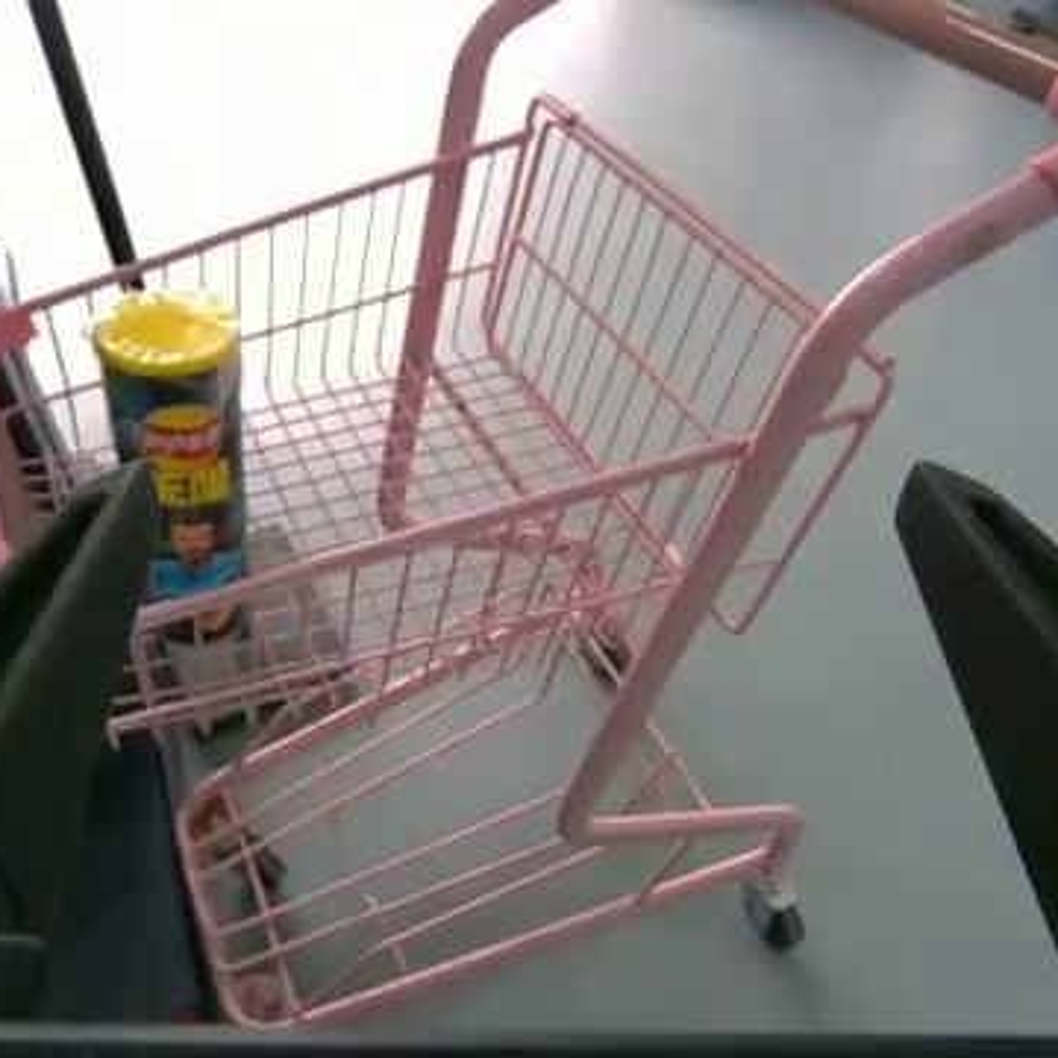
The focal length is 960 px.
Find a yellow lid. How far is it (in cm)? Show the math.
Position in the image: (168, 333)
Opposite edges: (92, 333), (236, 333)
Apparent size = 236 - 92 = 144 px
Physical size ~ 6.7 cm
Depth = focal length * physical size / apparent size = 960 * 6.7 / 144 = 44.7 cm
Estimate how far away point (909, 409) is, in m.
1.71
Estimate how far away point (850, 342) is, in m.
0.45
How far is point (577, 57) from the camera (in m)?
2.85
